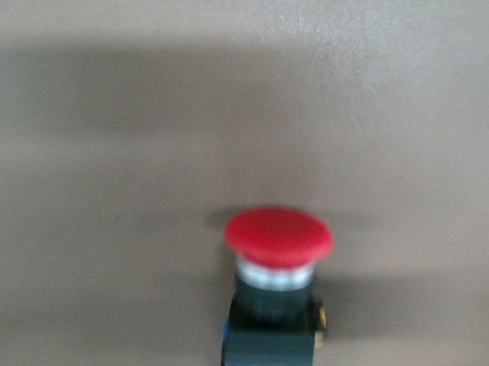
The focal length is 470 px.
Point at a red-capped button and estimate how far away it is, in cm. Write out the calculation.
Pixel: (273, 236)
Edges: (225, 237), (332, 237)
Apparent size = 332 − 225 = 107 px
Real size ≈ 3.8 cm
Depth = focal length × real size / apparent size = 470 × 3.8 / 107 = 16.7 cm
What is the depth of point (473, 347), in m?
0.206
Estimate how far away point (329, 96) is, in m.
0.168
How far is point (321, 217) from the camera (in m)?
0.182
